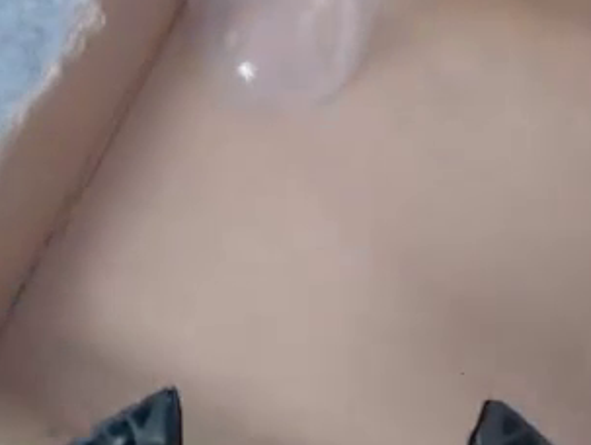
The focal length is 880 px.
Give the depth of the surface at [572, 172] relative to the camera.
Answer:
About 21.9 centimetres from the camera.
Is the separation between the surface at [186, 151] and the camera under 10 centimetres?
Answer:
Nope
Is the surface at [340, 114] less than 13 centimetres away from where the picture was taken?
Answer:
Nope
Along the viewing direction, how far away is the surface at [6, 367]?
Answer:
Close to 20.4 centimetres.
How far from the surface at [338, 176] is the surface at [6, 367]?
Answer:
Close to 9.2 centimetres.
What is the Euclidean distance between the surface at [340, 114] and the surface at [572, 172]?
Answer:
roughly 5.9 centimetres
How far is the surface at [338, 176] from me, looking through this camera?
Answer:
Its depth is about 21.7 centimetres.
